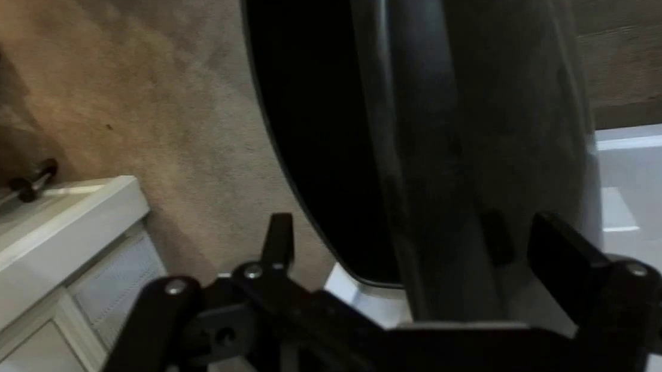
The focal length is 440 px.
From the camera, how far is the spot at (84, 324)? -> 128.8 cm
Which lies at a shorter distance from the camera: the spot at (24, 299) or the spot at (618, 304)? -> the spot at (618, 304)
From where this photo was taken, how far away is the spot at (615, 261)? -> 12.5 cm
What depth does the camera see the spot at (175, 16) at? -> 108.7 cm
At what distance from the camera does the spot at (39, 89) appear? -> 135.3 cm
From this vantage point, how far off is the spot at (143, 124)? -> 127.9 cm
